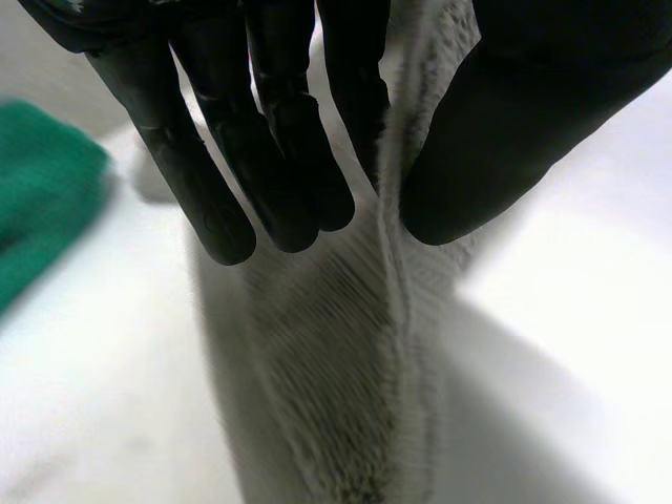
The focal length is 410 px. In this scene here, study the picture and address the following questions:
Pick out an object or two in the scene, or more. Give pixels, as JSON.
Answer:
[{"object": "grey towel", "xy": [348, 368]}]

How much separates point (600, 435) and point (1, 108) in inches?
16.22

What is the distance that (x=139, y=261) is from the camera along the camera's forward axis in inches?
10.97

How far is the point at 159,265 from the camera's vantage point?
27.0 cm

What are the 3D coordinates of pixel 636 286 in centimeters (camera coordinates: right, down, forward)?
(12.7, 1.3, 17.3)

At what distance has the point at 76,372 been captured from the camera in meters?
0.224

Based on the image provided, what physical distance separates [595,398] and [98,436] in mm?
221

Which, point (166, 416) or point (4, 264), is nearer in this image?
point (166, 416)

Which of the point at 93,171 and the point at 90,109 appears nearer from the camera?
the point at 93,171

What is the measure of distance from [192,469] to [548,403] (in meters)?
0.154

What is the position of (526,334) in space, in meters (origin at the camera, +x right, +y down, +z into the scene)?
(0.081, 0.034, 0.175)

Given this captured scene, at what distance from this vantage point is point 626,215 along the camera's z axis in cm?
19.4

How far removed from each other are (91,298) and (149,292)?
45 mm

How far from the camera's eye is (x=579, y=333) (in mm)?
170

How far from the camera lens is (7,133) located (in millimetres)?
296

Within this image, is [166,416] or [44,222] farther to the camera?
[44,222]

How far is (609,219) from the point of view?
195 millimetres

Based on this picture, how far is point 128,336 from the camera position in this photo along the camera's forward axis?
233 mm
